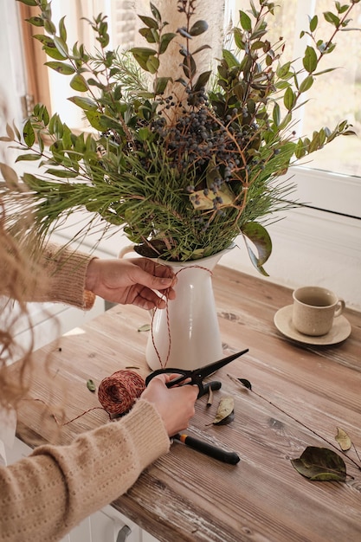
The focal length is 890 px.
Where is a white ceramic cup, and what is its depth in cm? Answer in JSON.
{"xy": [315, 310], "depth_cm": 171.7}
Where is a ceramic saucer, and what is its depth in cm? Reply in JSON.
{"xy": [300, 338], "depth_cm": 174.5}
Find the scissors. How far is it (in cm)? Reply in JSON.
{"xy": [195, 373], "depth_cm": 156.4}
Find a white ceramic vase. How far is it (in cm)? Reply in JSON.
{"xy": [187, 319], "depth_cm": 159.8}
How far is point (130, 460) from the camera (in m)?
1.406
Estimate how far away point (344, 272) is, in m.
1.968
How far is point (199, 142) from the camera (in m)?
1.417
